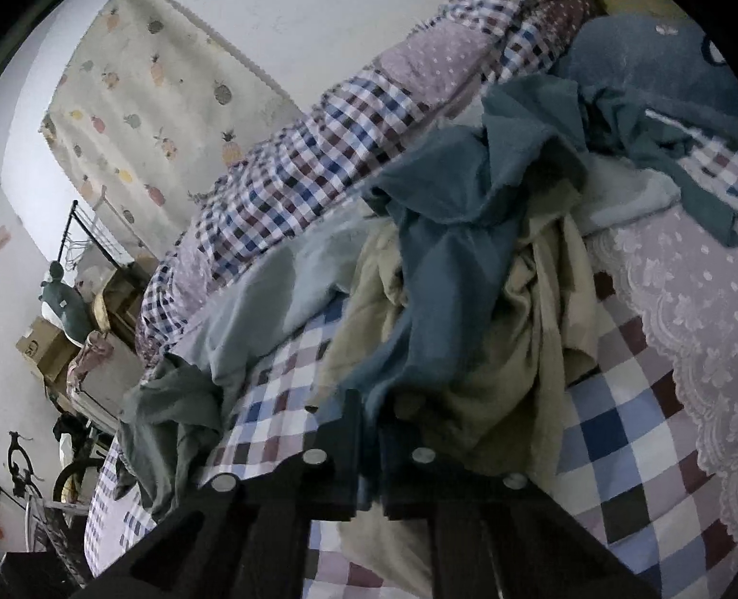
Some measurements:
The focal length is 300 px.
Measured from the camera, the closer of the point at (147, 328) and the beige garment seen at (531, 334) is the beige garment seen at (531, 334).
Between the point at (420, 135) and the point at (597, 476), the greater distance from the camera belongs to the point at (420, 135).
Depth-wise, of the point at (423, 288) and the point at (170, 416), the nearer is the point at (423, 288).
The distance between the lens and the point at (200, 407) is 29.3 cm.
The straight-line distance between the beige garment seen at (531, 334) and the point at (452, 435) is 6.8 cm.
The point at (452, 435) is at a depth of 13.4 cm.
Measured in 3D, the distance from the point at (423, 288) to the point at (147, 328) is 102.2 cm.
